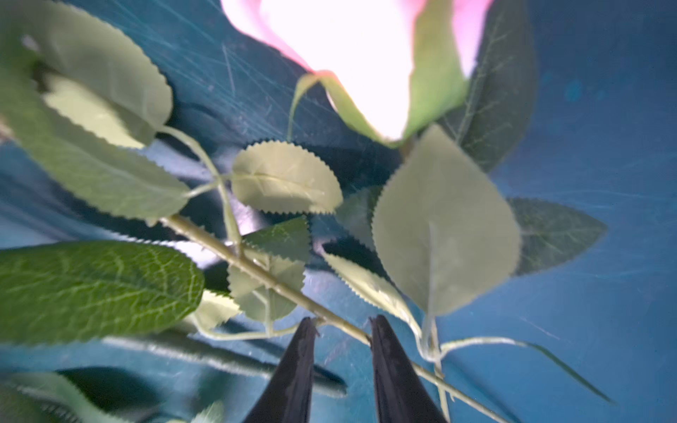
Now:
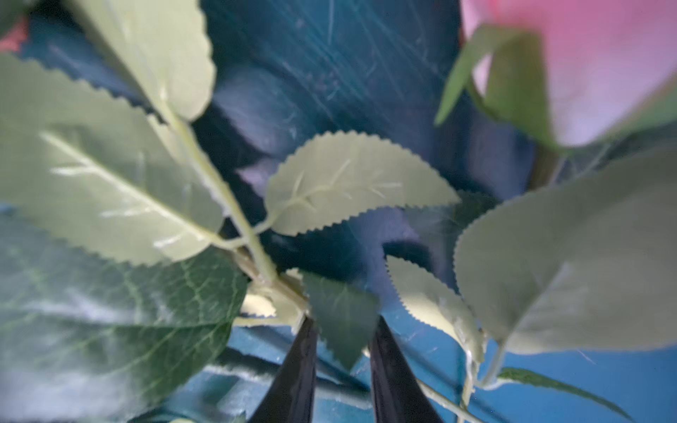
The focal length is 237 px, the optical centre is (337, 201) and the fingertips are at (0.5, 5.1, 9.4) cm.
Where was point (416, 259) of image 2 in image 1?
[350, 256]
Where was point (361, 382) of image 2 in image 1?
[331, 373]
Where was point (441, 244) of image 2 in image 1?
[368, 235]
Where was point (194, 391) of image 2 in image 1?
[183, 391]
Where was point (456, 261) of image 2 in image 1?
[376, 246]
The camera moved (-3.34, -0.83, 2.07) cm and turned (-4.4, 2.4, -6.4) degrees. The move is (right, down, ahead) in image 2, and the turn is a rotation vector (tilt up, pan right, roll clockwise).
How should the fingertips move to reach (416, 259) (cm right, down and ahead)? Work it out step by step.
Same point in image 1: (350, 256)
Lens distortion: small
With the camera's turn undone = (350, 256) rotated by (4.4, -2.4, 6.4) degrees = (335, 238)
Shift in x = 335 - 416 = -81 px
Pixels from centre = 335 - 337 = -2 px
Depth = (focal length * move right - pixels from centre * move ahead) / shift = (237 * (-3.34) - (-2) * 2.07) / (-81) = (-791.58 - (-4.14)) / (-81) = -787.44 / (-81) = 9.7 cm
Right of the camera ≈ 3.2 cm
Down from the camera ≈ 2.2 cm
From the fingertips = (right, down, depth) - fingertips = (3.2, 2.2, 9.7) - (0.5, 5.1, 9.4) = (2.7, -2.9, 0.3) cm
If I closed now, would that point be between the fingertips? no
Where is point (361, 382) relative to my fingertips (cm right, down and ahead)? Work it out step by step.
Same point in image 1: (331, 373)
Lens distortion: small
With the camera's turn undone = (331, 373) rotated by (4.4, -2.4, 6.4) degrees = (304, 345)
Shift in x = 304 - 361 = -57 px
Pixels from centre = 304 - 337 = -33 px
Depth = (focal length * move right - pixels from centre * move ahead) / shift = (237 * (-3.34) - (-33) * 2.07) / (-57) = (-791.58 - (-68.31)) / (-57) = -723.27 / (-57) = 12.7 cm
Right of the camera ≈ 1.3 cm
Down from the camera ≈ 9.1 cm
From the fingertips = (right, down, depth) - fingertips = (1.3, 9.1, 12.7) - (0.5, 5.1, 9.4) = (0.8, 4.0, 3.3) cm
If I closed now, would that point be between the fingertips? no
